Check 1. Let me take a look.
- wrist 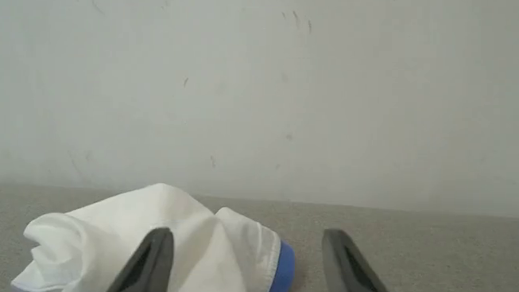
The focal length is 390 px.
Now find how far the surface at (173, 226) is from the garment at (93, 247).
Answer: 5.7 cm
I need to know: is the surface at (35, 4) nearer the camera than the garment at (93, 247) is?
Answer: No
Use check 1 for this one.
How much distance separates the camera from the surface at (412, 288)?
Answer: 33.1 cm
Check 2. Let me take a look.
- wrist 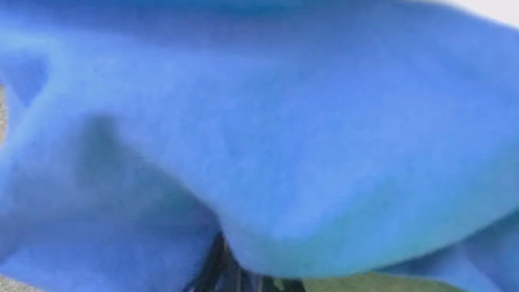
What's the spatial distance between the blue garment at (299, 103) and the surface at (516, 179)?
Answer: 3.9 cm
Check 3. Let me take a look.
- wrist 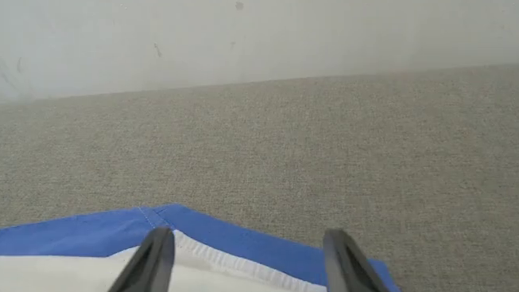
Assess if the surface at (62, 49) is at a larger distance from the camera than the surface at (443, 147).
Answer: Yes
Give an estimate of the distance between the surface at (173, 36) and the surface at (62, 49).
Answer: 17.0 cm
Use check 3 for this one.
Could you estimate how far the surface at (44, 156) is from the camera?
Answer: 34.4 cm
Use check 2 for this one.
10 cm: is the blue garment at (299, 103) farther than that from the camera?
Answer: No
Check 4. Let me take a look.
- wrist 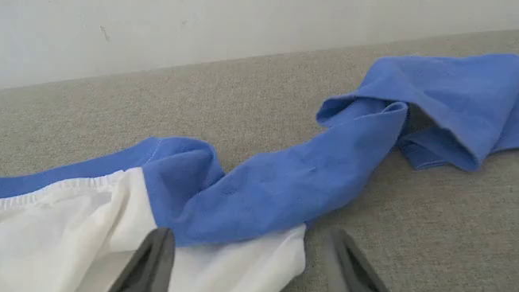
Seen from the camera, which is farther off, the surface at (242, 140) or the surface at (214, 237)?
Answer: The surface at (242, 140)
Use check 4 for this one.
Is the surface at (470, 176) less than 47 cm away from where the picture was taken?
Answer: Yes
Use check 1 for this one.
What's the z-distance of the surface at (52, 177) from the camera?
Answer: 72.3 cm
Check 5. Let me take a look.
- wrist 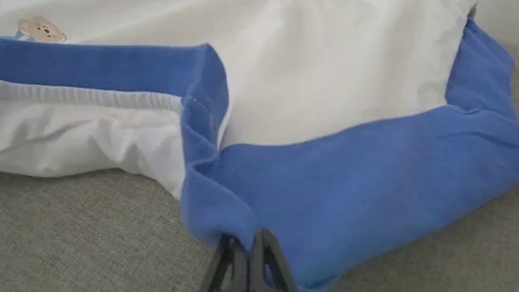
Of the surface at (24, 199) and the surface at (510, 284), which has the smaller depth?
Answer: The surface at (510, 284)
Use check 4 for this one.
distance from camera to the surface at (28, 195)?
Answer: 25.8 cm
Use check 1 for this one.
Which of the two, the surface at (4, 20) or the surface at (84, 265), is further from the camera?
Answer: The surface at (4, 20)
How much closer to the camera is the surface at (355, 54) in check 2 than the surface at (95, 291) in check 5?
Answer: 9.9 cm
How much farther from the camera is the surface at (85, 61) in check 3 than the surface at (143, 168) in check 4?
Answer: 37.8 cm
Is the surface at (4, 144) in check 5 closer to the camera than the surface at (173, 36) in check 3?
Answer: Yes
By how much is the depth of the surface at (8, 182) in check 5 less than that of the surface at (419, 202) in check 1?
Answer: 36.2 cm
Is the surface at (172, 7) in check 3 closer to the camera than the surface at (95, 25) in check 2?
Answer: No
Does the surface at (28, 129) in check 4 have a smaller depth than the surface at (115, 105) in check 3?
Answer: Yes
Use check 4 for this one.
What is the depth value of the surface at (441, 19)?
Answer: 51.0 cm
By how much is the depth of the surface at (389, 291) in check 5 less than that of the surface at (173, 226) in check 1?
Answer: 9.7 cm
